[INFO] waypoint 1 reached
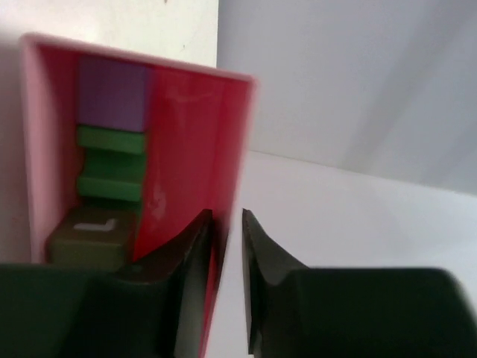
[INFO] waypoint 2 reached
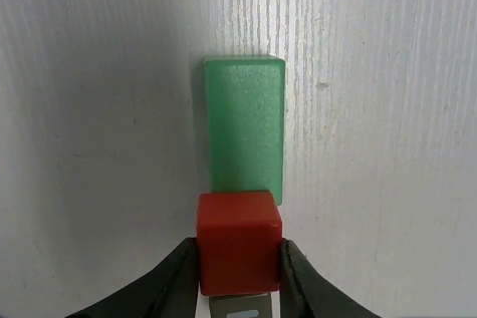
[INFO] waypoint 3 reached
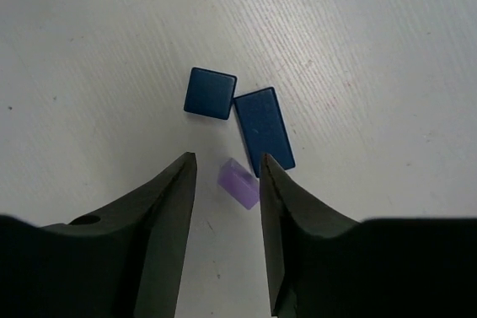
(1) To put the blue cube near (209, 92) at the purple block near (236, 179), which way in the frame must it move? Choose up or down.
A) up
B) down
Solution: B)
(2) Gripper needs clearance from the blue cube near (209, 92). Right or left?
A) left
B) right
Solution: B)
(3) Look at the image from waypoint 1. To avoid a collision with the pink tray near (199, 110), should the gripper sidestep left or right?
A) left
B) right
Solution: B)
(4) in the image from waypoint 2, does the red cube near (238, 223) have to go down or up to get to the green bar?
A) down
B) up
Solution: B)
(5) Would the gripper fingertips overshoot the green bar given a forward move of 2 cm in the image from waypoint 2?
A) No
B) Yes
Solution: A)
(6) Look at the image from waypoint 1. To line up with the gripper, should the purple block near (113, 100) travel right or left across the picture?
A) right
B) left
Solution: A)
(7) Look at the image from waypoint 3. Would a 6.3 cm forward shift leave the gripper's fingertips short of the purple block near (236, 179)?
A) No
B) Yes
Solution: A)
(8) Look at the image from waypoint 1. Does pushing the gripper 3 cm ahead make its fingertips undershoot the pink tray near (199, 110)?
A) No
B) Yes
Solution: B)
